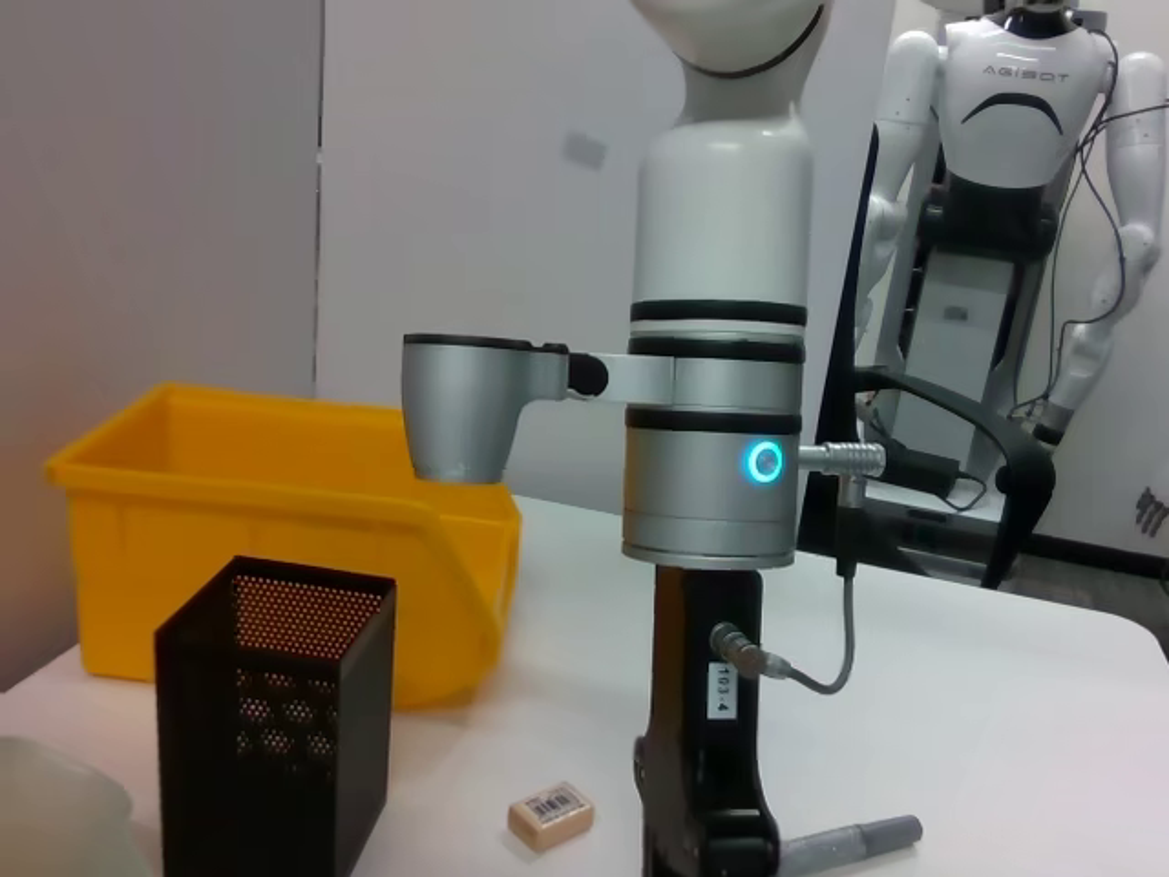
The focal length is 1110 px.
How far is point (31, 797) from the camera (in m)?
0.41
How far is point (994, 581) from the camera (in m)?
1.34
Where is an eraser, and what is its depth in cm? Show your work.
Location: (550, 812)
Edges: (516, 834), (588, 798)
Apparent size = sqrt((588 - 516)**2 + (834 - 798)**2) = 80 px
True size ~ 3.5 cm
Depth = focal length * true size / apparent size = 1110 * 3.5 / 80 = 48.6 cm
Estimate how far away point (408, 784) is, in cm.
50.8
